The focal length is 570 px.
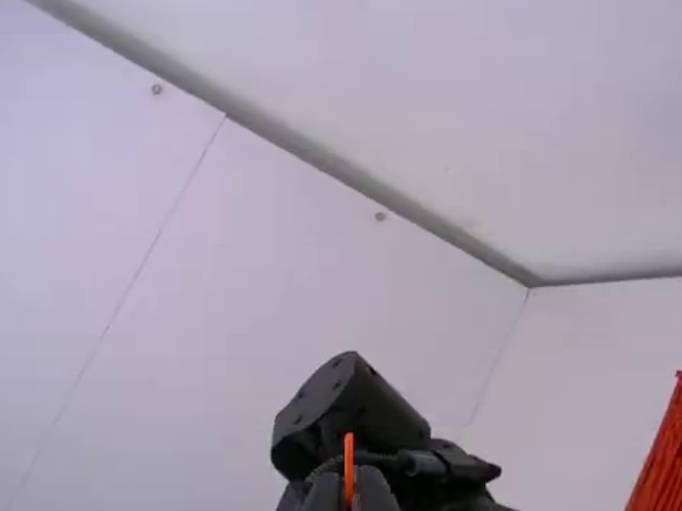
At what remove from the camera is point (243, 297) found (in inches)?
35.69

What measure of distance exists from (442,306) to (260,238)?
0.331 meters

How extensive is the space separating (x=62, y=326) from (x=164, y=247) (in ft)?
0.633

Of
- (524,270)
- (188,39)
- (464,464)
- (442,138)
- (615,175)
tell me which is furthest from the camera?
(524,270)

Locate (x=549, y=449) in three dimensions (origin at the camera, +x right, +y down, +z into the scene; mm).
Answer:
(278, 259, 730)

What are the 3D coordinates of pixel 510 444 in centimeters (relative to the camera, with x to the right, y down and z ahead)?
(25.3, 28.2, 81.8)

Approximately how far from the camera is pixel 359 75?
70.1 cm

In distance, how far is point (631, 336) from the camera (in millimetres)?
704

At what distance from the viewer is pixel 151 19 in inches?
33.53

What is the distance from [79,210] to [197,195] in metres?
0.178

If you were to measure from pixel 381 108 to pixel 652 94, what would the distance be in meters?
0.343

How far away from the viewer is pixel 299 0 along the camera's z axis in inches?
24.70

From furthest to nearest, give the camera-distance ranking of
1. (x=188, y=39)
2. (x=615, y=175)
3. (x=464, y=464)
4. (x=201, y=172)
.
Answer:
1. (x=201, y=172)
2. (x=188, y=39)
3. (x=615, y=175)
4. (x=464, y=464)

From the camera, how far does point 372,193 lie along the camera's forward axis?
3.373 ft

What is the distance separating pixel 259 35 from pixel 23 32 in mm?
410

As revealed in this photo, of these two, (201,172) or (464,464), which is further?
(201,172)

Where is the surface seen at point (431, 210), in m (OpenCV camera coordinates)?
(0.153, -0.075, 0.963)

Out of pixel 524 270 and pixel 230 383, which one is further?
pixel 524 270

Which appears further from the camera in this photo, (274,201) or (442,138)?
(274,201)

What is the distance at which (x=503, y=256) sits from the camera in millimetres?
980

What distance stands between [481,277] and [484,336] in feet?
0.340

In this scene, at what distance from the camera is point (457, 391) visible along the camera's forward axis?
95.7cm

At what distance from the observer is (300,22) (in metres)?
0.662
